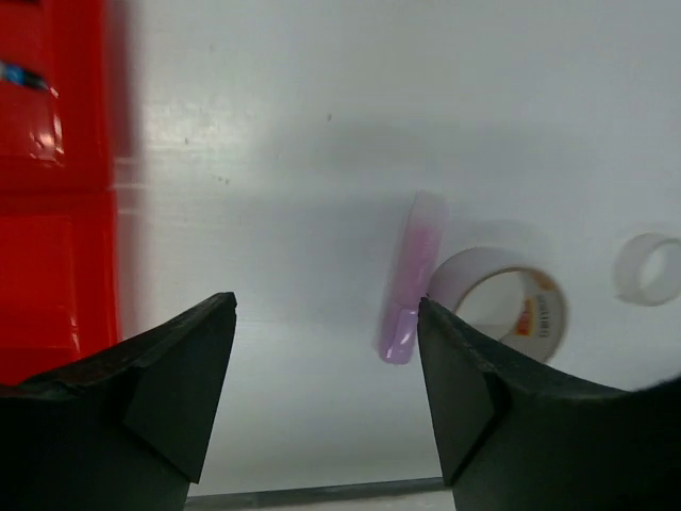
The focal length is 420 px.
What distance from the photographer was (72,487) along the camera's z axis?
0.07 meters

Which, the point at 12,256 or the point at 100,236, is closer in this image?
the point at 100,236

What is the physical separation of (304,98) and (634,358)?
329 mm

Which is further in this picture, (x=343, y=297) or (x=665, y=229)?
(x=665, y=229)

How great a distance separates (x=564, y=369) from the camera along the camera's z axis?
33.1cm

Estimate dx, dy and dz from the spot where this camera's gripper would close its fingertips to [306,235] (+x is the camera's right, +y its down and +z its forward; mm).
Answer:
(-16, -32, 126)

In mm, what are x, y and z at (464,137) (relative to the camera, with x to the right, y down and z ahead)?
(81, -80, 274)

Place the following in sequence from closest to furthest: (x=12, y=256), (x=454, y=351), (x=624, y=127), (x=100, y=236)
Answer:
1. (x=454, y=351)
2. (x=100, y=236)
3. (x=12, y=256)
4. (x=624, y=127)

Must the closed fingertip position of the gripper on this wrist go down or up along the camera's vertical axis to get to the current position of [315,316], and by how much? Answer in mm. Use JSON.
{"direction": "down", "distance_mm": 23}

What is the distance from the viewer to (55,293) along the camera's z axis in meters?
0.26

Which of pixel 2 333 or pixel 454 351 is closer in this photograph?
pixel 454 351

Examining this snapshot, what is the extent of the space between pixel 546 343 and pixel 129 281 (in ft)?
0.92

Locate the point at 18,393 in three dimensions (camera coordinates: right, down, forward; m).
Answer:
(-0.044, 0.019, 0.057)

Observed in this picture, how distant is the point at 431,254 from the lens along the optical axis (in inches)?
11.21

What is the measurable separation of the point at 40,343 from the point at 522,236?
328mm

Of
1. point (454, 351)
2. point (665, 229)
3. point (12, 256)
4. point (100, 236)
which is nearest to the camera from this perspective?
point (454, 351)

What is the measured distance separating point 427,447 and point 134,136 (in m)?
0.31

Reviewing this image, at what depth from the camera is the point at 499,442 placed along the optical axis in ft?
0.23

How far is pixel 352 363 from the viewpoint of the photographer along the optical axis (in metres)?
0.30

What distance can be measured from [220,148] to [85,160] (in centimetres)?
7.3

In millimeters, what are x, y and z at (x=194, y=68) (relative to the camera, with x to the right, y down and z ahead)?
(-85, -111, 242)

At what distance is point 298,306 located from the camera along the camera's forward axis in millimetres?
287

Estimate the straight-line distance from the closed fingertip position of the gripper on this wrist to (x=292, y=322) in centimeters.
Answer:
14.5

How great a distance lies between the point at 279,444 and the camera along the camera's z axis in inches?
12.29

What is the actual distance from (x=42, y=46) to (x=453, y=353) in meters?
0.27

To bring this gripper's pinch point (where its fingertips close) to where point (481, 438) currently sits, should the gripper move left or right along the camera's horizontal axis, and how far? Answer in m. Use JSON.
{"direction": "right", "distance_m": 0.033}

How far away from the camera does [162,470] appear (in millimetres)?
91
